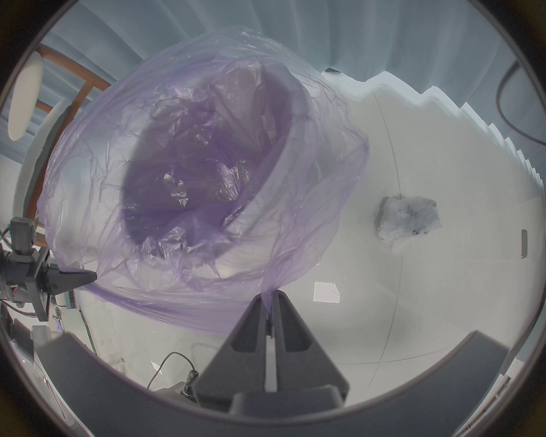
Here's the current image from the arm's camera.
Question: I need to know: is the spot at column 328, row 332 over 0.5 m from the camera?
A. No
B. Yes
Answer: A. No

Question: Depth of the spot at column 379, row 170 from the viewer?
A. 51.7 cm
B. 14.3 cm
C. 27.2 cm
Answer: C. 27.2 cm

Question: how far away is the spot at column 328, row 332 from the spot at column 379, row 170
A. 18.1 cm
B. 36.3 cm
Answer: B. 36.3 cm

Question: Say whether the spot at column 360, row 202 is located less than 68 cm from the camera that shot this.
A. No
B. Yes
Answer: B. Yes

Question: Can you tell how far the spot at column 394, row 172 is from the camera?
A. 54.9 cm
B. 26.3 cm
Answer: B. 26.3 cm

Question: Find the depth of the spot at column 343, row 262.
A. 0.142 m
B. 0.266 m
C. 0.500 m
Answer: B. 0.266 m

